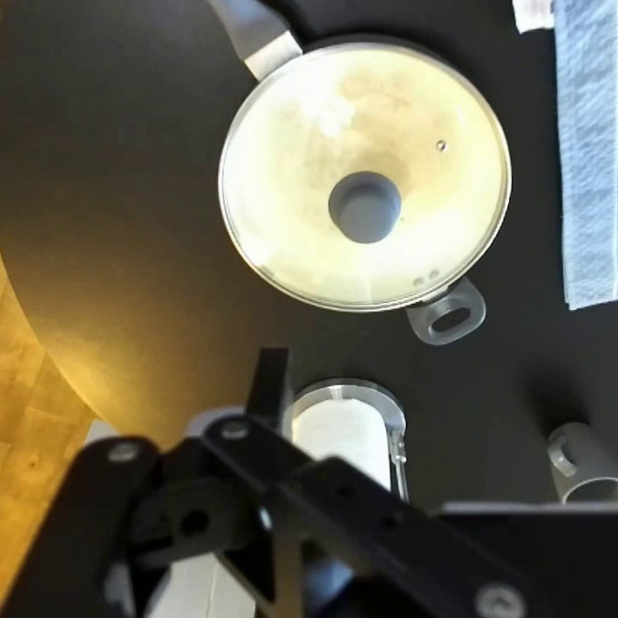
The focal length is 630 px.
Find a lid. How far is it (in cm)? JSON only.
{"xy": [291, 214], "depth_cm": 65.0}
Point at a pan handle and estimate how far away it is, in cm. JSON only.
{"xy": [249, 29], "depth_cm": 53.0}
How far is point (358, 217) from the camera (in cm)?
53.8
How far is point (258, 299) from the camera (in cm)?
73.4
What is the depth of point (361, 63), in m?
0.55
